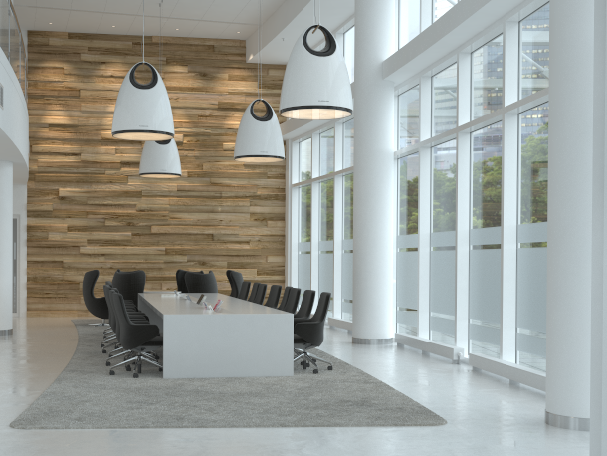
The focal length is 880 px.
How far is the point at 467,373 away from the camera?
10684 millimetres

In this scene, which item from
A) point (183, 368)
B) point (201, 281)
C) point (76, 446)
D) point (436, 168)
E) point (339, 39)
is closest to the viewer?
point (76, 446)

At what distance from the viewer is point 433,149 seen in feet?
45.0

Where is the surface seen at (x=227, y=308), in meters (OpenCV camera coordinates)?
(-0.98, 1.03, 11.29)

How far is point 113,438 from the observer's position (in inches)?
258

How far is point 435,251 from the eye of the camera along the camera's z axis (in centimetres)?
1351

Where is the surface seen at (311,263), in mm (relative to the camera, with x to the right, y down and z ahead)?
(186, 799, 19842)

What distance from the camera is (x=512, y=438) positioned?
267 inches

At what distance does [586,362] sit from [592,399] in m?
1.98

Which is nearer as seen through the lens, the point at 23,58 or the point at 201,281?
the point at 23,58

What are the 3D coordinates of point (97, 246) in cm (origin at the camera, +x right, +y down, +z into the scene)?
(-490, 44, 2077)

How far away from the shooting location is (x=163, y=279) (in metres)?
21.0

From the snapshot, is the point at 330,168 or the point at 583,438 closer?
the point at 583,438

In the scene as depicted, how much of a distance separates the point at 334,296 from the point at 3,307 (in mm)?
6636

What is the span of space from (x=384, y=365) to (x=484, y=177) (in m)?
2.79

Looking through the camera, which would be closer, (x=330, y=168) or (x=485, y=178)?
(x=485, y=178)

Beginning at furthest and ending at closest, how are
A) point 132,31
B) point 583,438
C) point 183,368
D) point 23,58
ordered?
point 132,31 > point 23,58 > point 183,368 > point 583,438

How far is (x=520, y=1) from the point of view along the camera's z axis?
10188mm

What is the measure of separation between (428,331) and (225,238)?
862 cm

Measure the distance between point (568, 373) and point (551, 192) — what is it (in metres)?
1.50

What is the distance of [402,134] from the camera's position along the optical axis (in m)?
15.1

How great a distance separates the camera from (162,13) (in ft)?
63.3

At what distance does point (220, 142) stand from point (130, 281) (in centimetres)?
580
